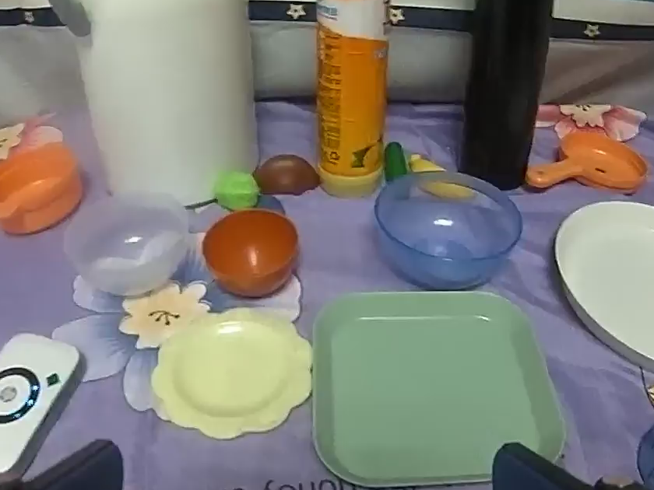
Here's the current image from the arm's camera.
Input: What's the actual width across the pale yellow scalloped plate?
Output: Just about 9.6 centimetres.
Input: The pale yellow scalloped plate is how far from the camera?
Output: The camera is 34.5 centimetres from the pale yellow scalloped plate.
